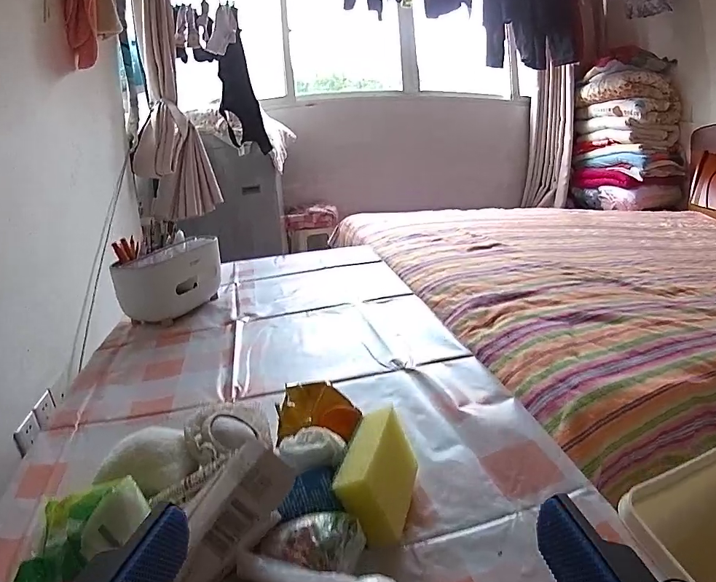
Q1. what depth is the bedspread @ column 655, row 318 at
I need it in millimetres. Just the number. Not visible? Then just say "skip".
A1. 581

Q2. What's the z-distance of the point at column 673, row 81 from the camera in millimetres? Just the number.
A2. 2122

Q3. Do you see a yellow sponge anywhere?
A3. yep

Q4. does the point at column 459, row 1 sit further than 4000 mm away from the lens
A4. nope

Q5. depth of the bright green wrapper
I need it in millimetres. Just the number. Not visible? Then just say "skip".
A5. 203

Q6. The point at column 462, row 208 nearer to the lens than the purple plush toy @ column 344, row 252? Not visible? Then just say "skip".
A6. skip

